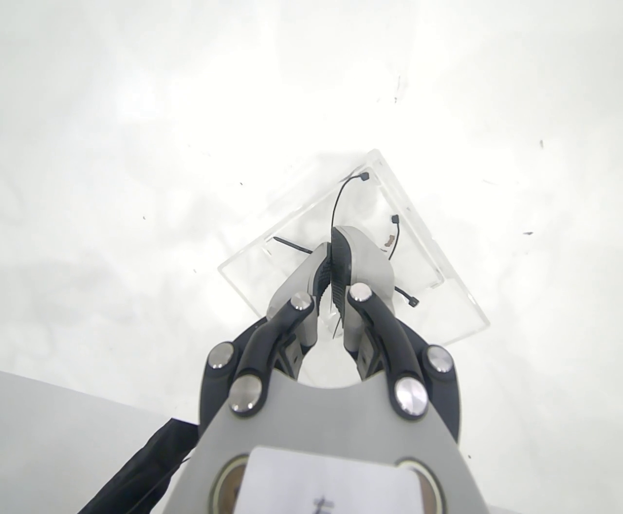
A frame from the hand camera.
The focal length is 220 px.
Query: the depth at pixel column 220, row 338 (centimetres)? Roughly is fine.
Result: Roughly 17 cm.
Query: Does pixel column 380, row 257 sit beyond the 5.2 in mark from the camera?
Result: No.
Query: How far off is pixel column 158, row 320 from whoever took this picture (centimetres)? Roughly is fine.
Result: Roughly 18 cm from the viewpoint.
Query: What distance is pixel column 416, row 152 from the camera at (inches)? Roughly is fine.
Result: The camera is 5 in from pixel column 416, row 152.
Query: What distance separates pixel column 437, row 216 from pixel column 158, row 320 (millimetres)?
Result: Close to 223 mm.
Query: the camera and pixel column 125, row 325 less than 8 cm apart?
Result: No.
